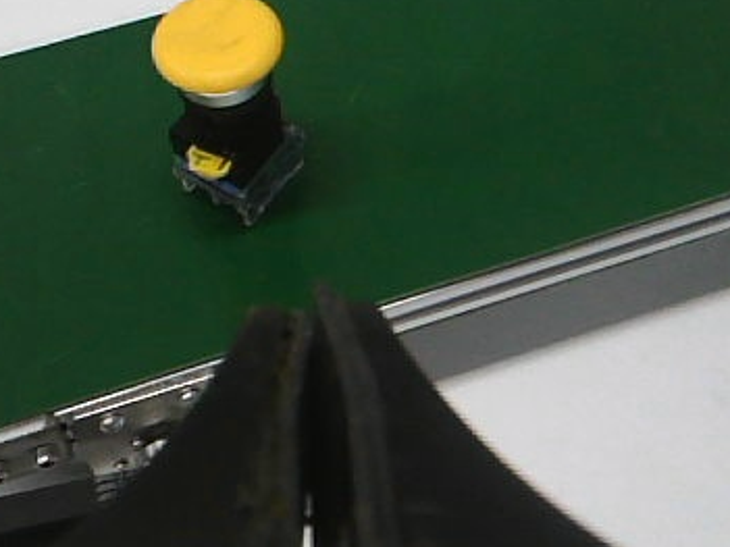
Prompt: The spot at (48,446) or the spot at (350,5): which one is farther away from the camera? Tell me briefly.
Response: the spot at (350,5)

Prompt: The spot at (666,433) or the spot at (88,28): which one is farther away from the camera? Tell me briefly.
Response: the spot at (88,28)

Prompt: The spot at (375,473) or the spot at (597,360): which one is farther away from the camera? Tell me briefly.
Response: the spot at (597,360)

